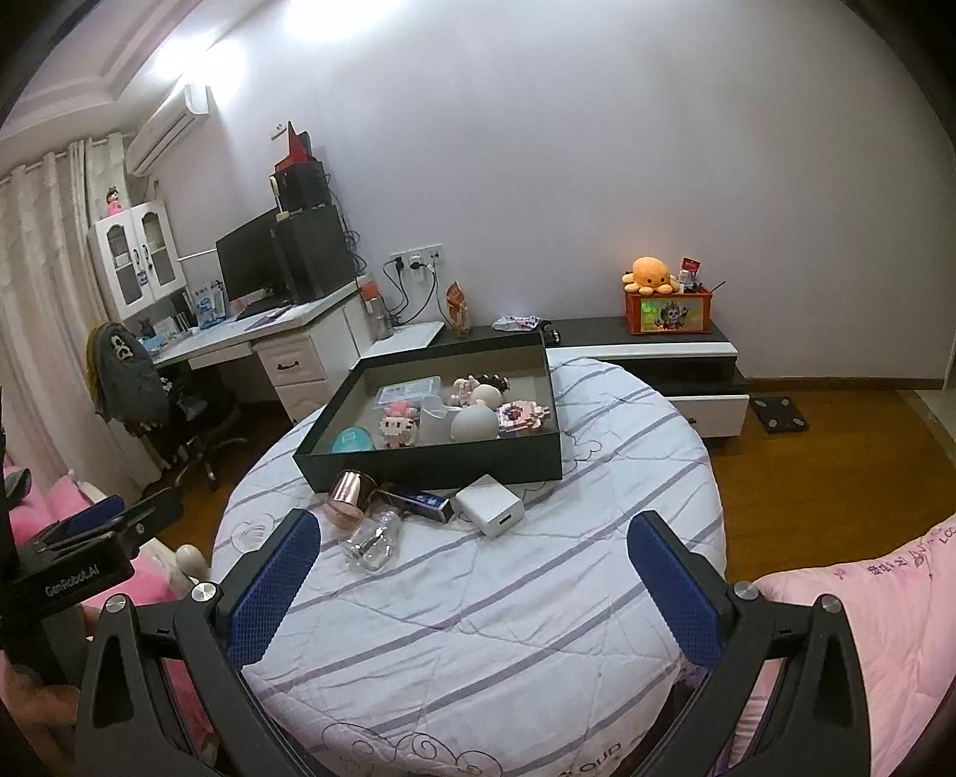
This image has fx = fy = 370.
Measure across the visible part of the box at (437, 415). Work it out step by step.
Real size ≈ 29.6 cm
Endpoints: (312, 426), (554, 405)
Size in the image = √((554 - 312)² + (426 - 405)²) = 243 px
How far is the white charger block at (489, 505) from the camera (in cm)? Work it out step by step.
Real size ≈ 4.2 cm
Endpoints: (473, 523), (506, 488)
Size in the image = √((506 - 473)² + (523 - 488)²) = 48 px
Distance = focal length × real size / size in the image = 370 × 4.2 / 48 = 32.4 cm
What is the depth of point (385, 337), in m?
1.607
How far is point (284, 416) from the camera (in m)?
2.125
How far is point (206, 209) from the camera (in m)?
1.528
